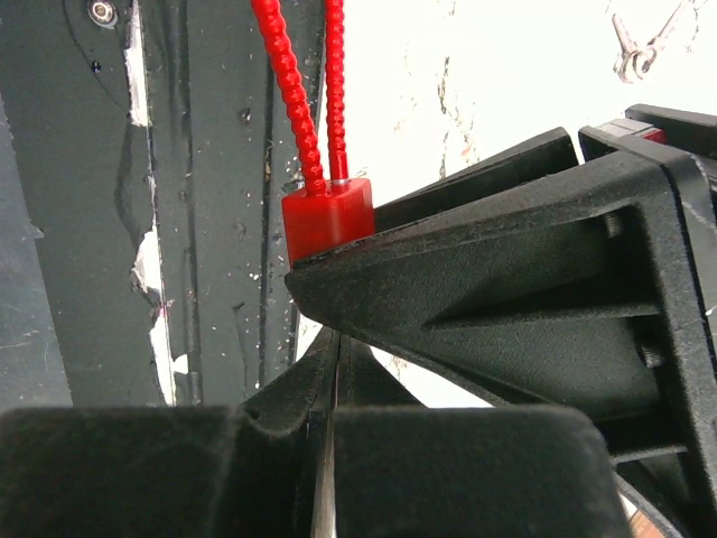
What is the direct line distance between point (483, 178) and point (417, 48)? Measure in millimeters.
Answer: Approximately 143 millimeters.
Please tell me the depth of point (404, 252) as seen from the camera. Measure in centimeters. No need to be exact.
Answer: 10 centimeters, roughly.
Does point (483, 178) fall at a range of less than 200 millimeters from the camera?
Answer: Yes.
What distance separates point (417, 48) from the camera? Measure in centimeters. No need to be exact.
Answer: It's roughly 24 centimeters from the lens.
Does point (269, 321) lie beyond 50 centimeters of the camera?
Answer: No.
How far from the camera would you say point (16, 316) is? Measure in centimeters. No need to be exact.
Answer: Roughly 25 centimeters from the viewpoint.
